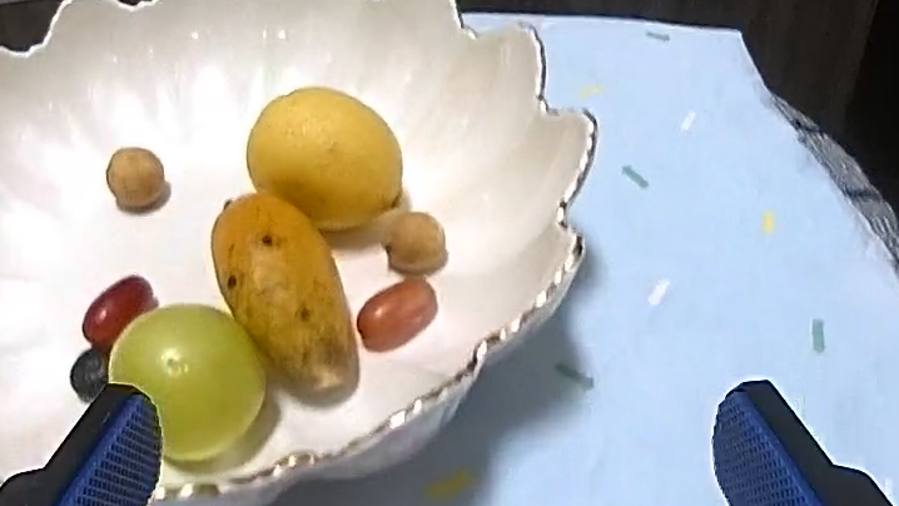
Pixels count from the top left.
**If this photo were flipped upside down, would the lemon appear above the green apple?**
no

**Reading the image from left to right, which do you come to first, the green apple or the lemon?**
the green apple

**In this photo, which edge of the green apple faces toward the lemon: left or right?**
right

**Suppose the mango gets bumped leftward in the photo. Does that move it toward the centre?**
no

